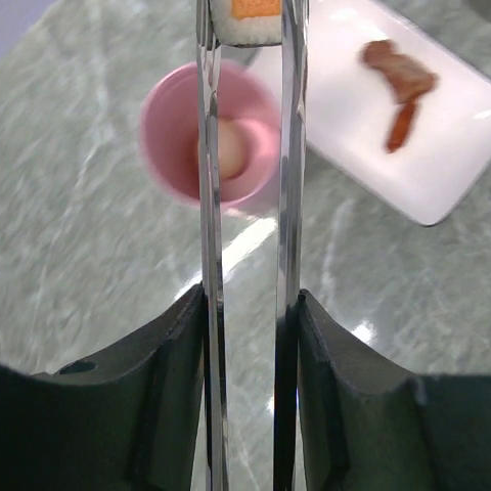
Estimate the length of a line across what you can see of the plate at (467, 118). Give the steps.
True span ≈ 15.4 cm
Edges: (339, 168), (431, 39)
Span in the image = √((431 - 339)² + (168 - 39)²) = 158 px
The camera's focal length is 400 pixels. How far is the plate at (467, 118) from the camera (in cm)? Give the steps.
Depth = focal length × true span / span in the image = 400 × 15.4 / 158 = 39.0 cm
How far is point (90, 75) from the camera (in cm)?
45.0
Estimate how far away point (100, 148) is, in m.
0.45
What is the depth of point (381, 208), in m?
0.43
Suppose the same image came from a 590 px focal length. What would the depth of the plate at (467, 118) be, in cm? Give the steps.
Depth = focal length × true span / span in the image = 590 × 15.4 / 158 = 57.5 cm
